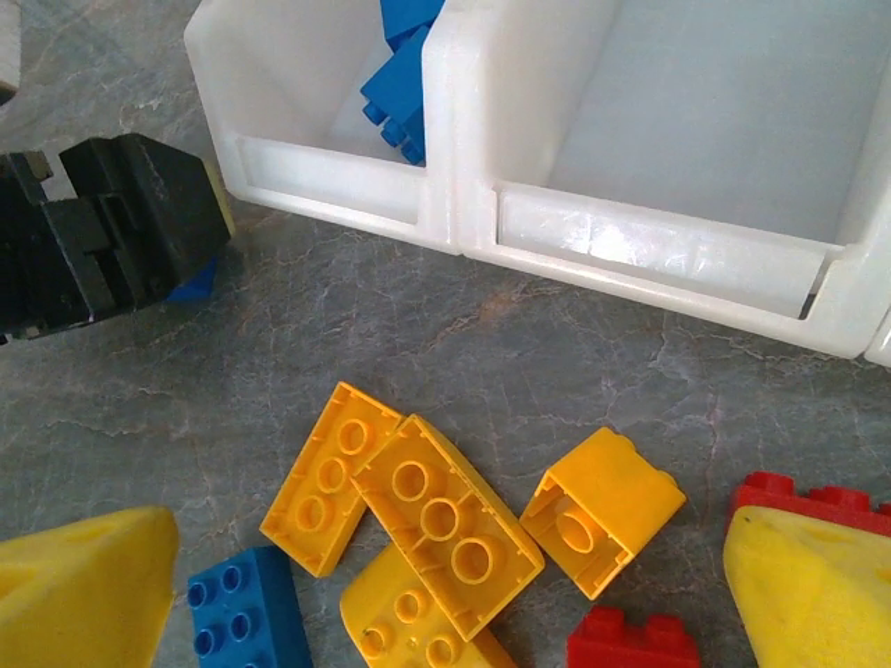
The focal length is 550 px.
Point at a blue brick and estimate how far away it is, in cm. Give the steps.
Position in the image: (242, 599)
Endpoints: (195, 627), (297, 604)
Size in pixels = √((297 - 195)² + (627 - 604)²) = 105 px
Real size ≈ 3.5 cm
Depth = focal length × real size / size in pixels = 550 × 3.5 / 105 = 18.3 cm
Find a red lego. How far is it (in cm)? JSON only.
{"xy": [604, 640], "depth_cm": 13.9}
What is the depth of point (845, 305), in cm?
13.4
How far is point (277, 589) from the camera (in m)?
0.197
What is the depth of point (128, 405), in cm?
26.8
